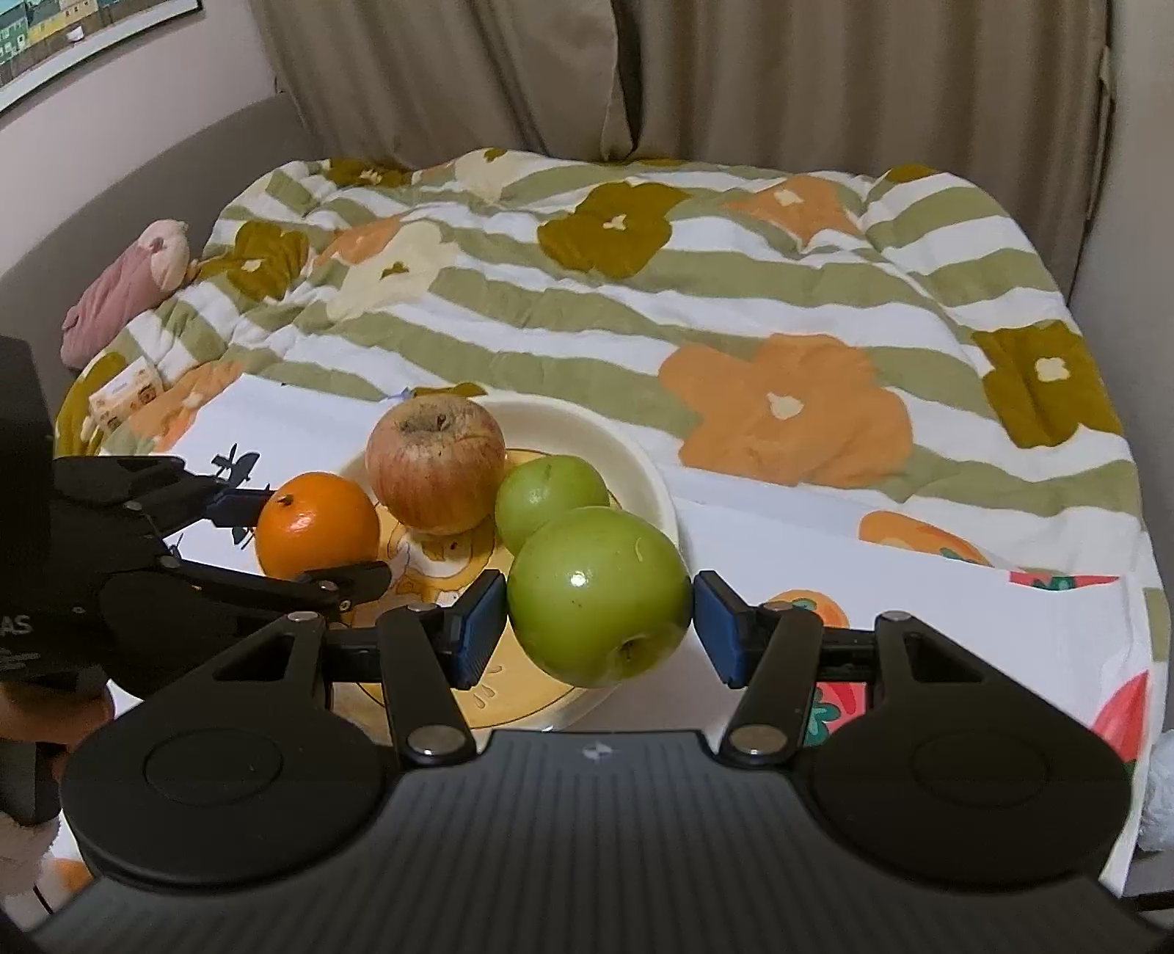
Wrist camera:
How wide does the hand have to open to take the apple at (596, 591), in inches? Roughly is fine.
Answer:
2 inches
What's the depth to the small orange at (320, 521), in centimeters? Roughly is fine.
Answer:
20 centimeters
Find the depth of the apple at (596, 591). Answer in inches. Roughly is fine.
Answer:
5 inches
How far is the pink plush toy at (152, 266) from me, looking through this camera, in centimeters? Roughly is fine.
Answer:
81 centimeters
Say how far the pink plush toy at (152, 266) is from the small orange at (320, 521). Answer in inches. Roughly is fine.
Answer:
43 inches
